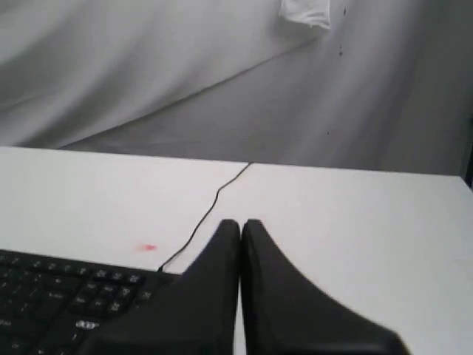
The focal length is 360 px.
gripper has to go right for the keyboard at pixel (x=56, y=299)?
No.
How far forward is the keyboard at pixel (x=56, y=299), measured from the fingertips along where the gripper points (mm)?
203 mm in the pointing direction.
